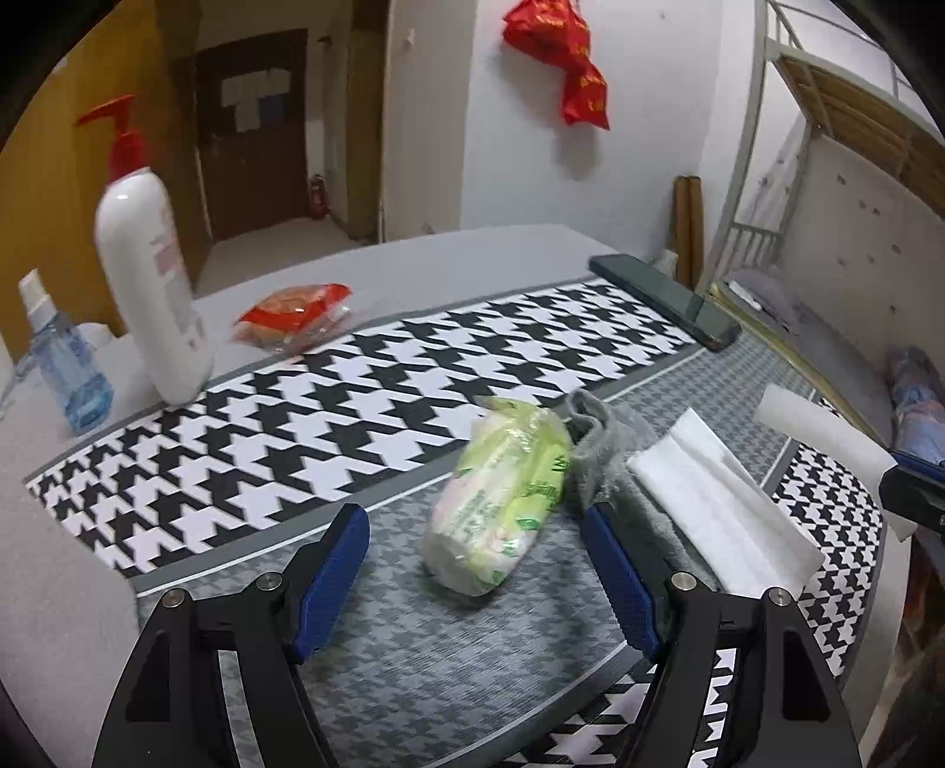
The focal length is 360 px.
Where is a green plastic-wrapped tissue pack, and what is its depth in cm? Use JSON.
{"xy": [502, 491], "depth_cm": 11.8}
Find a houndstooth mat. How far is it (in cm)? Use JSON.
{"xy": [414, 378], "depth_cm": 20.7}
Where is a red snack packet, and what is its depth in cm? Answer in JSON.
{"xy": [296, 313], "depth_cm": 21.0}
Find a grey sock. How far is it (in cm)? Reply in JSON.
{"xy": [603, 449], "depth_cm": 13.7}
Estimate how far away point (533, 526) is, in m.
0.118
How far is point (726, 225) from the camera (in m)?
0.886
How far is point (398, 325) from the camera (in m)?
0.243
